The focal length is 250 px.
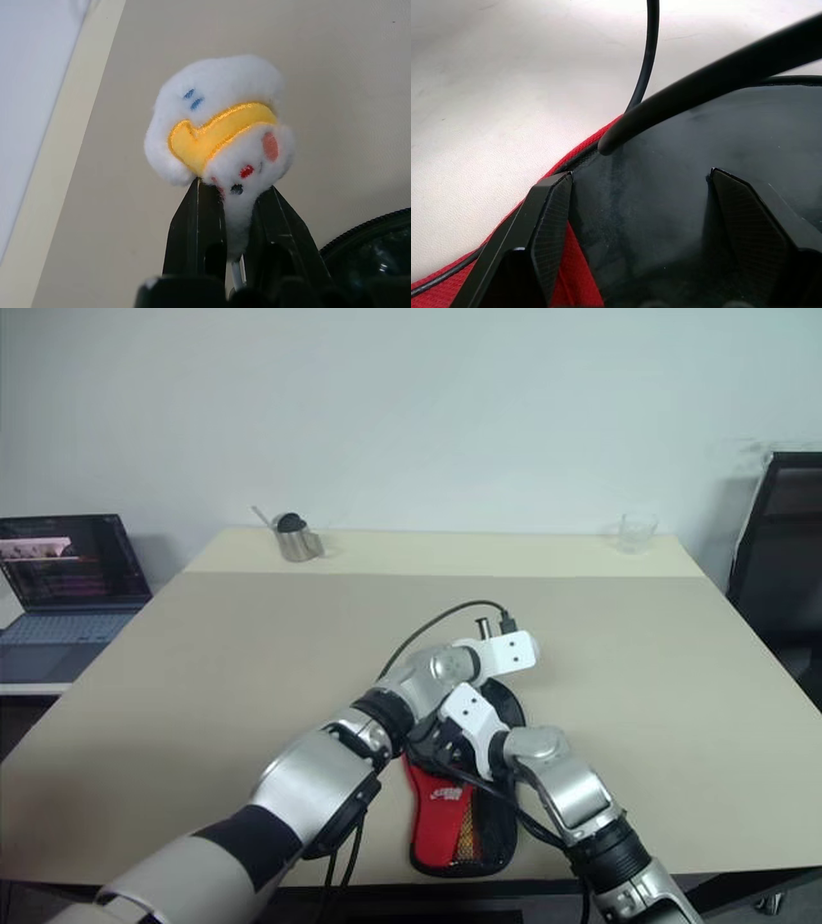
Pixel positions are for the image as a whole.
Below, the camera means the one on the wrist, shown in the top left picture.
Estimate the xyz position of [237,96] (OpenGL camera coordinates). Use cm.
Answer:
(0.9, 1.7, -7.4)

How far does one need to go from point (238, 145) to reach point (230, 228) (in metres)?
0.02

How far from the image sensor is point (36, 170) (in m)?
0.38

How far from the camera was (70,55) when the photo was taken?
38.7 centimetres

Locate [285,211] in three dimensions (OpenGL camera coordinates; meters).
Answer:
(0.022, -0.015, -0.068)

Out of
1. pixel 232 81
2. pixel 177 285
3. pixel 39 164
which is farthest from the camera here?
pixel 39 164

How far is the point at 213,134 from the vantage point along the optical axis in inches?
2.77

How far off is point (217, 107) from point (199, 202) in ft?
0.09

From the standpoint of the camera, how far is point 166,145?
8.3cm

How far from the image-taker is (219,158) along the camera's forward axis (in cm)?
6.8

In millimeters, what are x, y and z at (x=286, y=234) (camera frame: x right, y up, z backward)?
(20, -20, -63)

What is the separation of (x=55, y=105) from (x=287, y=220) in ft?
1.42

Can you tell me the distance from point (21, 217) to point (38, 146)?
0.350 feet

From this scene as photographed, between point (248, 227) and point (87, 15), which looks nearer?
point (248, 227)

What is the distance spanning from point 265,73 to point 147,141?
0.152 feet

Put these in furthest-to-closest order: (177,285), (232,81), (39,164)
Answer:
(39,164), (232,81), (177,285)

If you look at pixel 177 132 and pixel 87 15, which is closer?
pixel 177 132

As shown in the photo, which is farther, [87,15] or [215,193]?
[87,15]

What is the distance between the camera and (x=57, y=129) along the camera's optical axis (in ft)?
1.22

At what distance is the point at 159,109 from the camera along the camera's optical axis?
88mm

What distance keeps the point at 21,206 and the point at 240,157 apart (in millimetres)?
426

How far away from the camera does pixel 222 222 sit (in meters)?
0.06

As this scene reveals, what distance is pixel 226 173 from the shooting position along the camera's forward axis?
0.07 meters
